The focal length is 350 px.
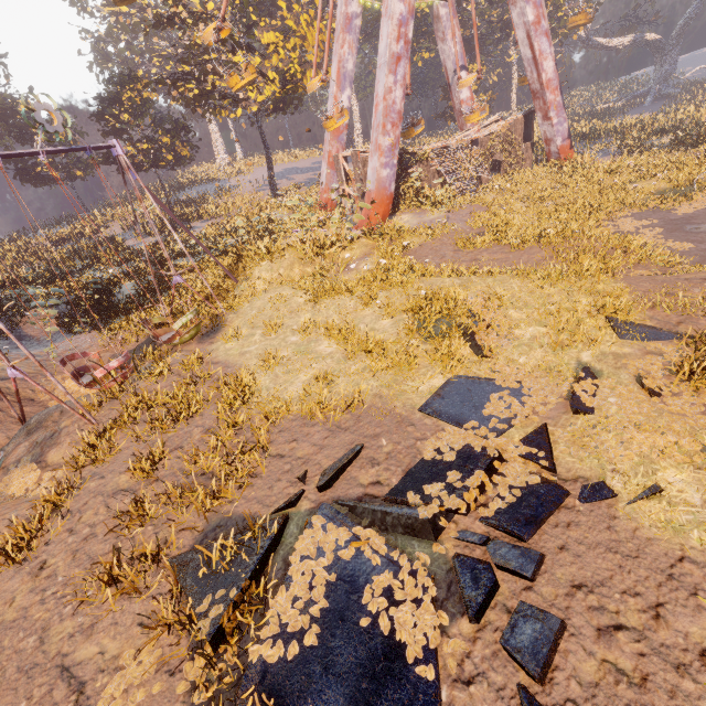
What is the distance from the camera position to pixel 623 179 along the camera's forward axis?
1819cm

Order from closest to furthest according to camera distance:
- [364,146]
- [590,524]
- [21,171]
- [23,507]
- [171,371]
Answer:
[590,524], [23,507], [171,371], [21,171], [364,146]

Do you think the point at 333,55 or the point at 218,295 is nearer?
the point at 218,295

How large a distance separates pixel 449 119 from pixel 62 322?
46.3 m

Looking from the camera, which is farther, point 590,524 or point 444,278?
point 444,278

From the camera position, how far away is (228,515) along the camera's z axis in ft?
19.0

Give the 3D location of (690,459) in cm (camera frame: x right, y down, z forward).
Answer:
(467, 148, 489)

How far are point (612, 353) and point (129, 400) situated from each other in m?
11.4

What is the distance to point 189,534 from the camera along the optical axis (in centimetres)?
566

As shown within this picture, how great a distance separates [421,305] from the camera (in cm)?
1016

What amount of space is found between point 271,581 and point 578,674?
344 cm

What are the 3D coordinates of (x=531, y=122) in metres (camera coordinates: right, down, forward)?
(12.85, -16.59, 25.47)

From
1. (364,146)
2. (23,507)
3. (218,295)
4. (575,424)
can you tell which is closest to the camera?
(575,424)

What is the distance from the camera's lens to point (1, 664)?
454cm

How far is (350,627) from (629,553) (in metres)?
3.45

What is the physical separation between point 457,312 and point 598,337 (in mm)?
3217

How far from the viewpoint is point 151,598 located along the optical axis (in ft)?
16.1

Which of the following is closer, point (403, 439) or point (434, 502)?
point (434, 502)

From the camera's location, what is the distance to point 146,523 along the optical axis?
19.7ft

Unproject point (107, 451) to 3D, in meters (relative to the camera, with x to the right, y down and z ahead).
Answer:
(-5.40, 2.17, 7.77)

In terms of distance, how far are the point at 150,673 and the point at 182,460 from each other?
3.60 m

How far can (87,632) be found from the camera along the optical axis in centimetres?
468

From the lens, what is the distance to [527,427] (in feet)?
20.4
